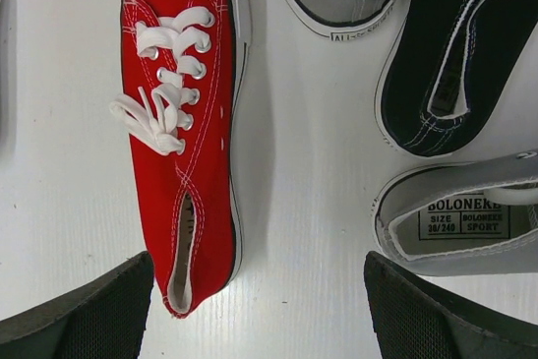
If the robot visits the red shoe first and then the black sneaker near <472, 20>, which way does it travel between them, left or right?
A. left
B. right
B

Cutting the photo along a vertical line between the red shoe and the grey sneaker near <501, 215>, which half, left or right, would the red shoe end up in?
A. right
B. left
B

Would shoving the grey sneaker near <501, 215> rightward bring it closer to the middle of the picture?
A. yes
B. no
B

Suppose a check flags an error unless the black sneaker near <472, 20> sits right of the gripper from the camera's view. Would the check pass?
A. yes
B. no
A

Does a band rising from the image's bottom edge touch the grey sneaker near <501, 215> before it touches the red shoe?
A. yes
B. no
A

